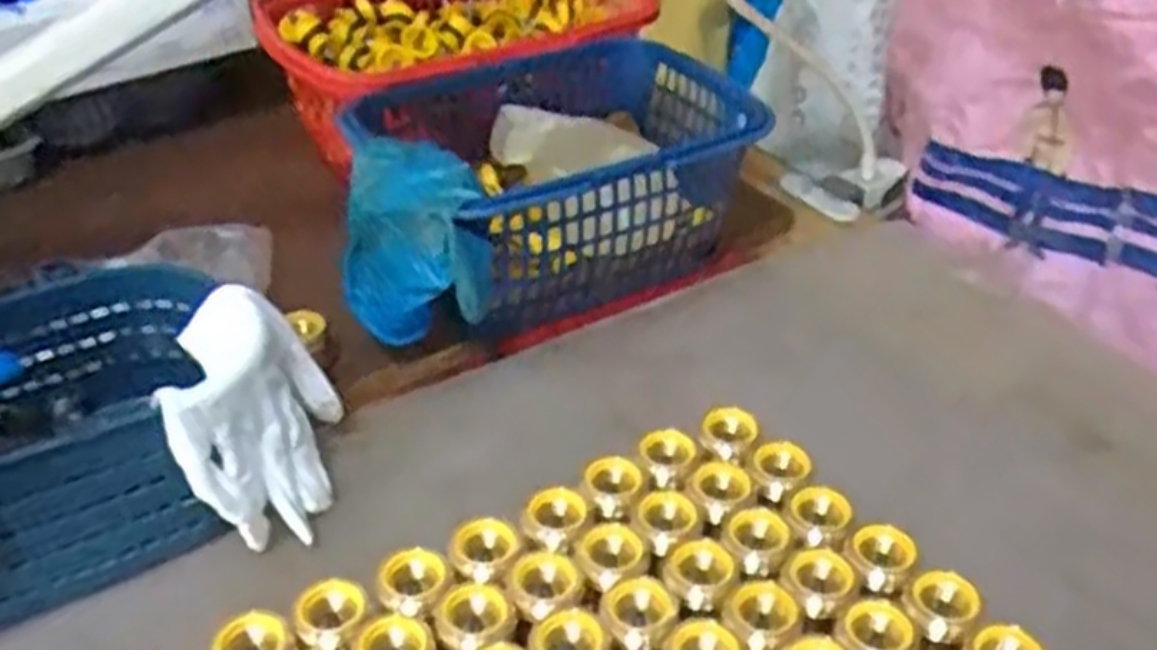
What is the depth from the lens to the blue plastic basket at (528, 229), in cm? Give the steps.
Opposite edges: (338, 118), (773, 126)
Actual span across the view: about 29.2 cm
Span in pixels = sqrt((773 - 338)^2 + (126 - 118)^2) = 435 px
Focal length: about 1100 px
Depth = focal length * actual span / span in pixels = 1100 * 29.2 / 435 = 73.8 cm
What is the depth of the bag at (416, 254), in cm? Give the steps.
Opposite edges: (400, 139), (400, 347)
Actual span across the view: about 12.0 cm
Span in pixels = 347 - 139 = 208 px
Depth = focal length * actual span / span in pixels = 1100 * 12.0 / 208 = 63.5 cm
